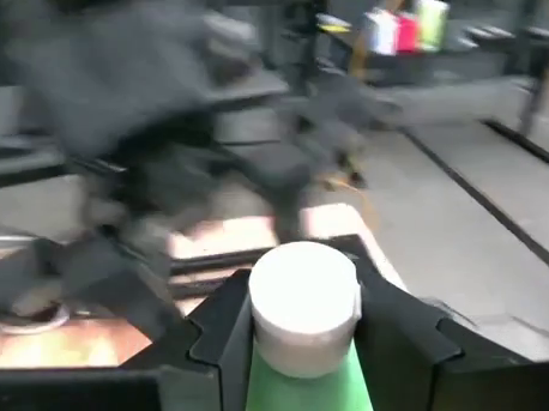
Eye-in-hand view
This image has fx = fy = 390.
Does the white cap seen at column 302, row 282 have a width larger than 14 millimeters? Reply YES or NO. YES
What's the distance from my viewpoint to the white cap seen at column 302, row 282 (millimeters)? About 92 millimeters
